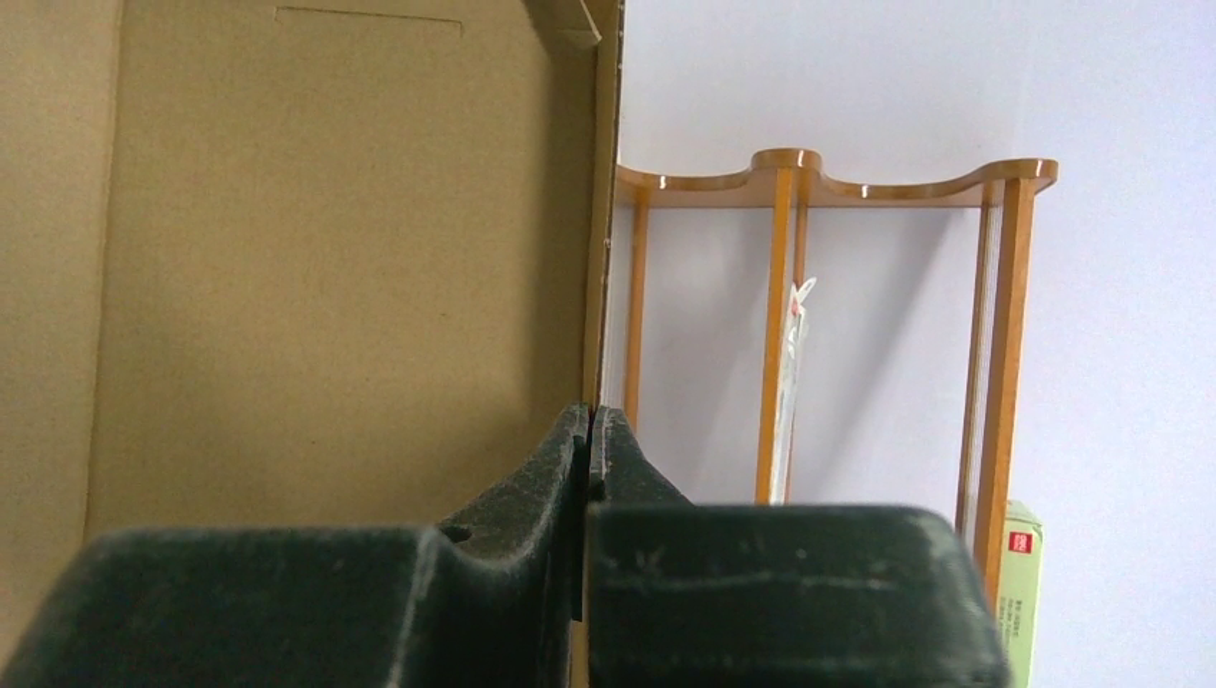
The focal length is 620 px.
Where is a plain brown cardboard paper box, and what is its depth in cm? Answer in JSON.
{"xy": [364, 151], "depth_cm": 16.3}
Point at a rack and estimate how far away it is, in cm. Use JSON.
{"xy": [783, 182], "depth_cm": 37.2}
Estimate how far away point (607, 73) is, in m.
0.165
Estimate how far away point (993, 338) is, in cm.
38.8
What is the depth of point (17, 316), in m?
0.141
